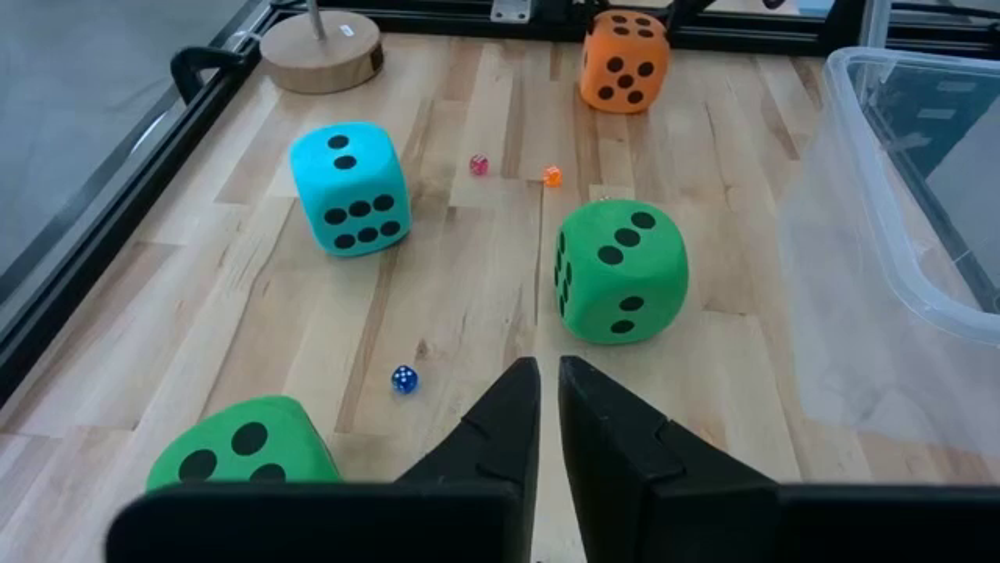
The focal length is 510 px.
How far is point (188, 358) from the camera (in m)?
0.37
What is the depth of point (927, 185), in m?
0.45
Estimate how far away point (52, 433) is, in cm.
33.1
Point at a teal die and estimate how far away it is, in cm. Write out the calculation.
Location: (346, 163)
Endpoints: (333, 125), (370, 251)
Size in the image = √((370 − 333)² + (251 − 125)²) = 131 px
True size ≈ 10.5 cm
Distance = focal length × true size / size in the image = 510 × 10.5 / 131 = 40.9 cm
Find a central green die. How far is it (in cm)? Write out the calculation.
Location: (619, 243)
Endpoints: (621, 200), (621, 343)
Size in the image = 343 − 200 = 143 px
True size ≈ 10.2 cm
Distance = focal length × true size / size in the image = 510 × 10.2 / 143 = 36.4 cm
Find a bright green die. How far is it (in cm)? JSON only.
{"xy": [255, 443], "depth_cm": 24.9}
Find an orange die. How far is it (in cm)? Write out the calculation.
Location: (627, 47)
Endpoints: (583, 56), (668, 67)
Size in the image = √((668 − 583)² + (67 − 56)²) = 86 px
True size ≈ 8.9 cm
Distance = focal length × true size / size in the image = 510 × 8.9 / 86 = 52.8 cm
